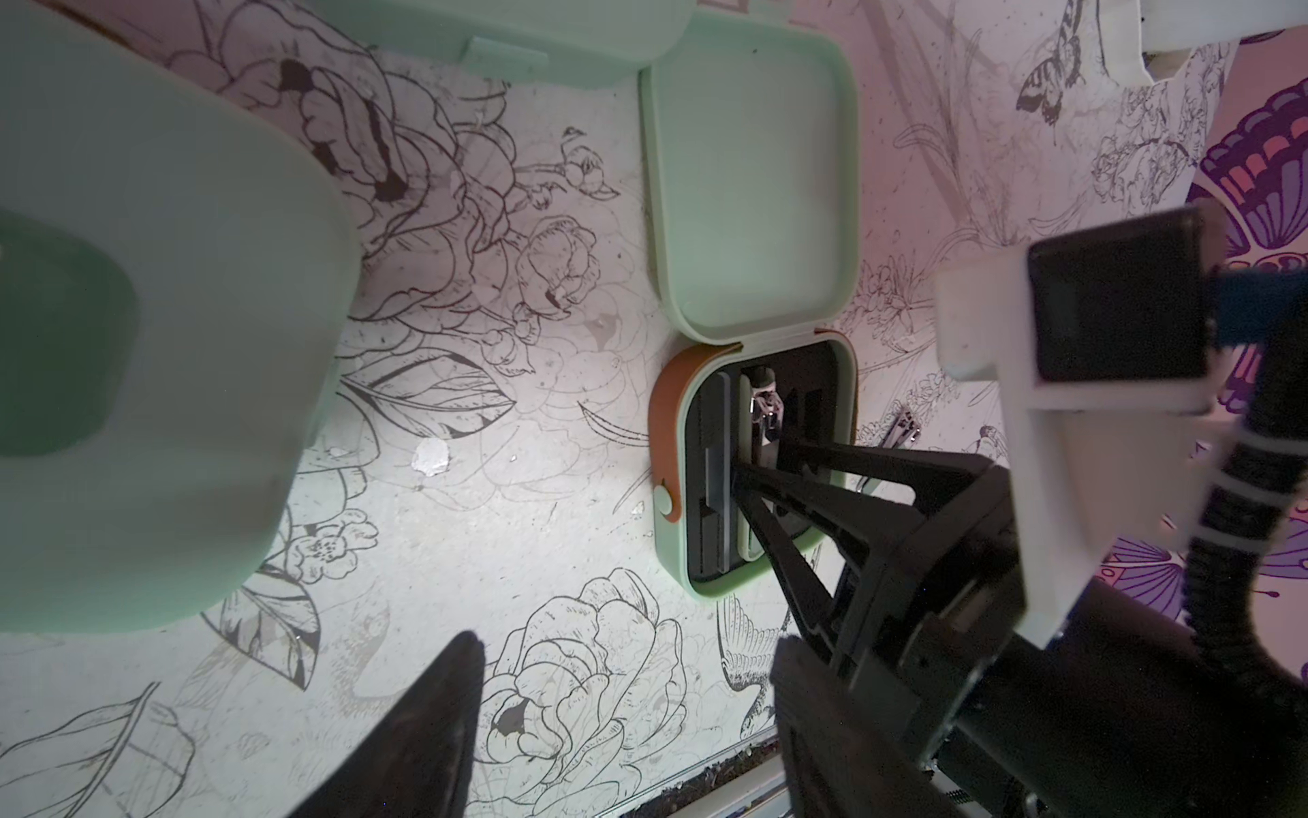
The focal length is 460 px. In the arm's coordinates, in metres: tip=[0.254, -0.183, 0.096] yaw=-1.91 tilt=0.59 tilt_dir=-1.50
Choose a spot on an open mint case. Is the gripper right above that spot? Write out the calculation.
Open mint case: at (751, 199)
Where the gripper would land: (509, 500)
Gap right in the picture ≈ 0.105 m
Gap up in the picture ≈ 0.102 m
Picture right, in the arm's axes = (cos(yaw), sin(yaw)) = (cos(-1.91), sin(-1.91)) = (-0.333, -0.943)
Picture up, in the arm's axes = (-sin(yaw), cos(yaw)) = (0.943, -0.333)
Move = gap right × picture right + gap up × picture up = 0.105 × (-0.333, -0.943) + 0.102 × (0.943, -0.333) = (0.061, -0.133) m
New position = tip + move = (0.254, -0.183) + (0.061, -0.133) = (0.315, -0.316) m
Length of the move = √(0.061² + (-0.133)²) = 0.146 m
Lined up (within 0.02 m)? 0.146 ≥ 0.02, so no
